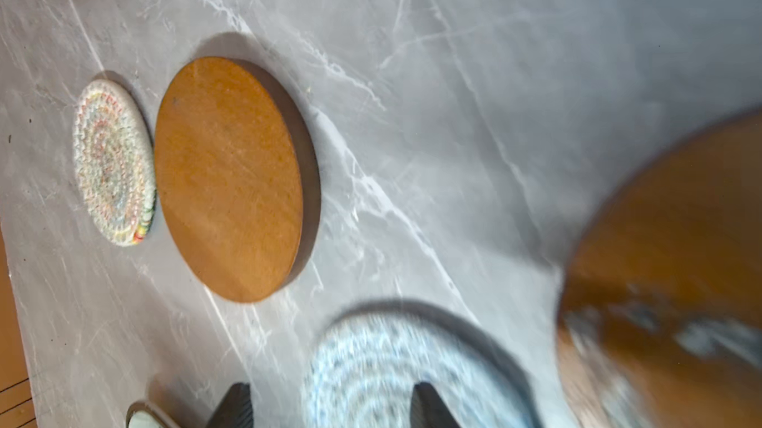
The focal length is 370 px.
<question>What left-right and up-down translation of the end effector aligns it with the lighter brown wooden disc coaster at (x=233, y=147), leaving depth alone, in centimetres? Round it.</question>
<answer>left by 4cm, then up by 3cm</answer>
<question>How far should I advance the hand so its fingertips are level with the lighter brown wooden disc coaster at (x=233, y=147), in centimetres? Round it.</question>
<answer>9cm</answer>
